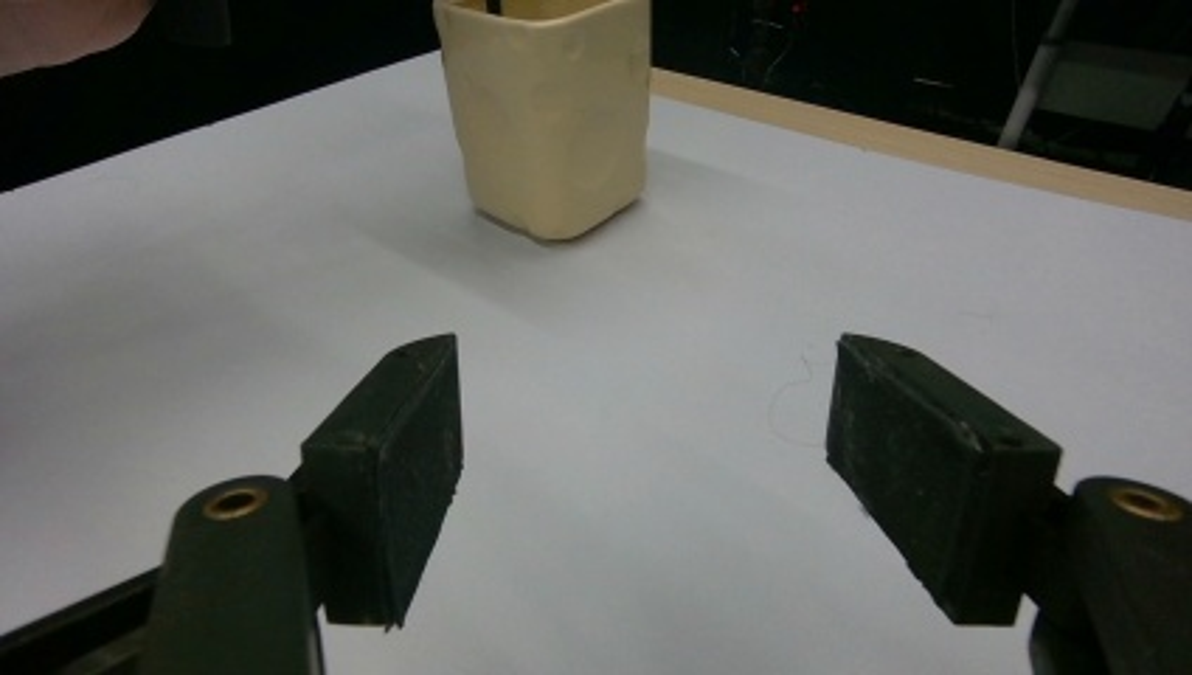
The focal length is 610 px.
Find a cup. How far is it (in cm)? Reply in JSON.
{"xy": [549, 60], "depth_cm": 25.1}
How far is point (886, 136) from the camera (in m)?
0.452
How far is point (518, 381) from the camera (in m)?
0.246
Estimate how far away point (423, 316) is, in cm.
27.9
